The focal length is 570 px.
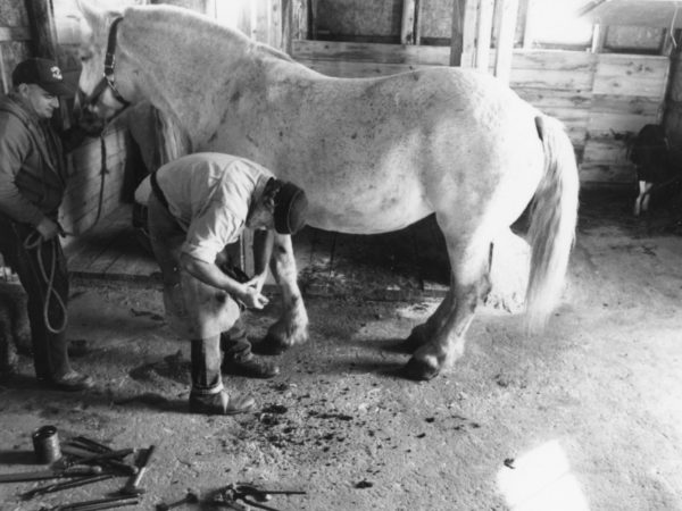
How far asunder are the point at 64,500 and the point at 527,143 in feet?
10.2

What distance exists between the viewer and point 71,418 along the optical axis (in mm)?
3217

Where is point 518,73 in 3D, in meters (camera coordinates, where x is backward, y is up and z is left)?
(-7.90, 2.53, -2.47)

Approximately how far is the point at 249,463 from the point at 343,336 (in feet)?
4.86

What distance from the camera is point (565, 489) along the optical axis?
9.22 feet

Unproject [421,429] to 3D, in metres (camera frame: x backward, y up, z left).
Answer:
(-3.23, -0.99, -0.45)

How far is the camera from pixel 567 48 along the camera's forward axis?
8.13 metres

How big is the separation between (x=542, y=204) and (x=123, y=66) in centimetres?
295

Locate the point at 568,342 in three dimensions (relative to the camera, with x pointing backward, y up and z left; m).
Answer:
(-4.24, -0.65, -1.70)

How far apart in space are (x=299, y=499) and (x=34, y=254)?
6.43 ft

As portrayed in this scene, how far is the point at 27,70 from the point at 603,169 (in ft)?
25.0

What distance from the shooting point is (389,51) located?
7762 mm

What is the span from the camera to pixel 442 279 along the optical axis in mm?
4953

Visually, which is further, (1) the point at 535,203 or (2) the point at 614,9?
(2) the point at 614,9

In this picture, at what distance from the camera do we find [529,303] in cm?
388

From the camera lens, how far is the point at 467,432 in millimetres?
3227

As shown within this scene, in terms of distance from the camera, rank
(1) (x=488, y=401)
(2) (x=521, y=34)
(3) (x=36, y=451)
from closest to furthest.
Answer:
(3) (x=36, y=451) < (1) (x=488, y=401) < (2) (x=521, y=34)

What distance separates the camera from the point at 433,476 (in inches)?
113

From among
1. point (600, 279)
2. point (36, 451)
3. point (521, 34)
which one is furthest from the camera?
point (521, 34)

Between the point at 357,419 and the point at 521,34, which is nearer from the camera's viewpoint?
the point at 357,419

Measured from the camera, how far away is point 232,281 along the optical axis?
269 centimetres

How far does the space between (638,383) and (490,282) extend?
1.16 m
